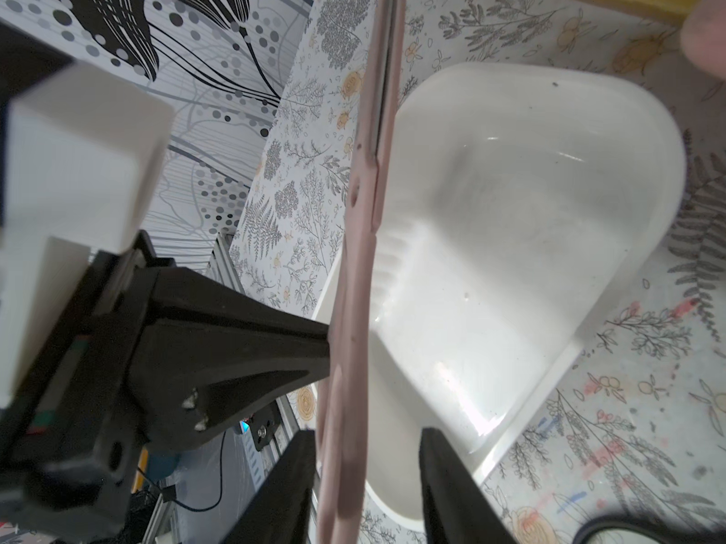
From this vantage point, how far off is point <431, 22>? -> Its depth is about 0.284m.
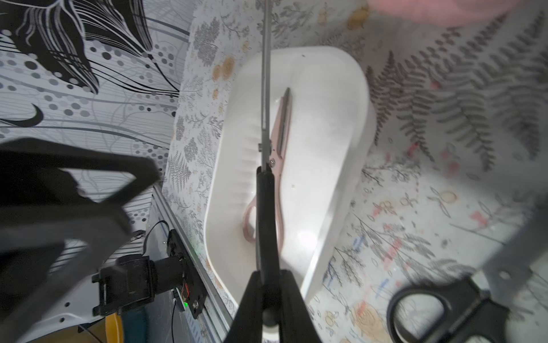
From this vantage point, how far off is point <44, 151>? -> Its depth is about 0.109m.
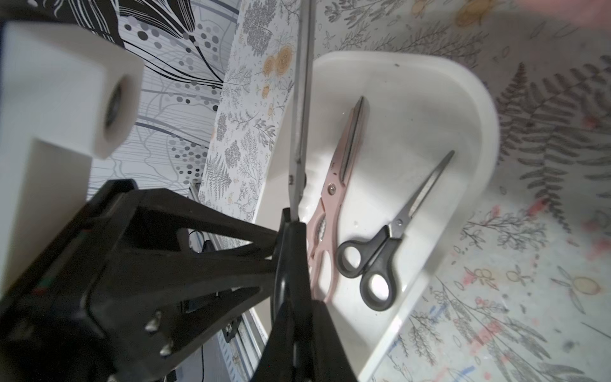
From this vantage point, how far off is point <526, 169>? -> Its depth is about 0.131m.
